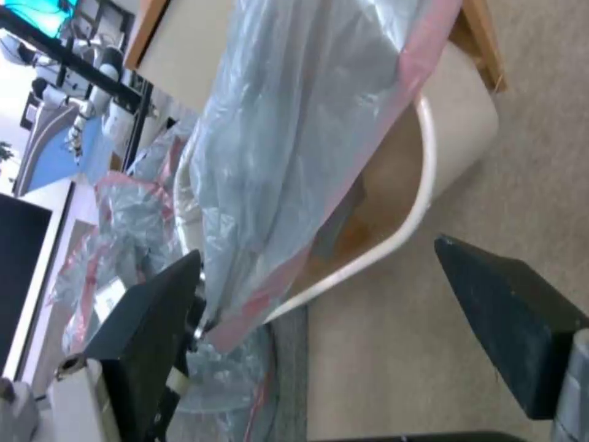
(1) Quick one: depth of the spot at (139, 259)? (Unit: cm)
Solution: approximately 84.3cm
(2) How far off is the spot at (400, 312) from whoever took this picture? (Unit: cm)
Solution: approximately 51.6cm
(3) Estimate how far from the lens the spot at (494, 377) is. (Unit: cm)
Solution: approximately 40.1cm
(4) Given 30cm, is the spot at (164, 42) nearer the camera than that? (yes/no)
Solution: no
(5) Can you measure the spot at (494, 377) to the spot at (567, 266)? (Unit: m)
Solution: approximately 0.140m
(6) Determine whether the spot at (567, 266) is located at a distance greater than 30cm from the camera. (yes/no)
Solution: yes
